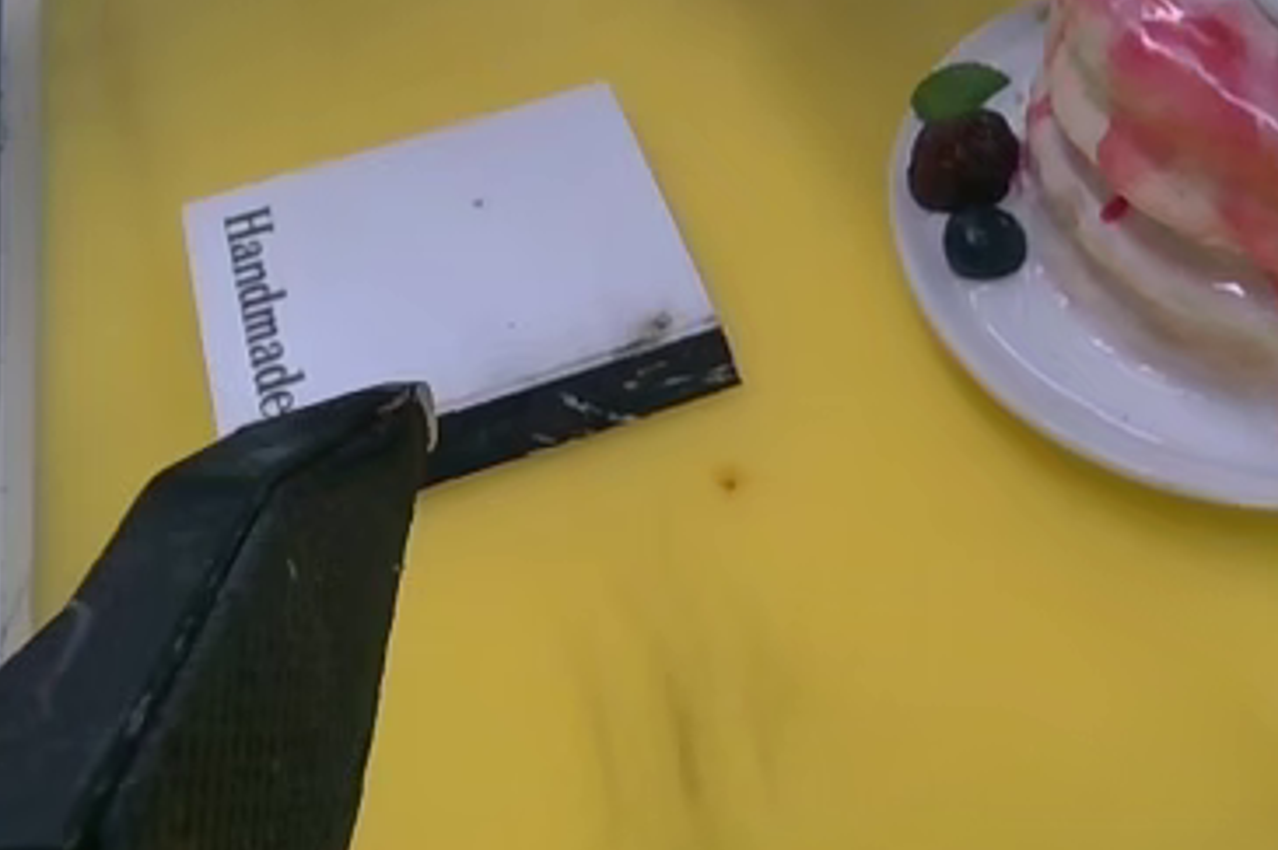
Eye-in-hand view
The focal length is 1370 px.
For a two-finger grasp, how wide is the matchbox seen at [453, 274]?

around 85mm

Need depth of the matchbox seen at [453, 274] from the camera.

around 245mm

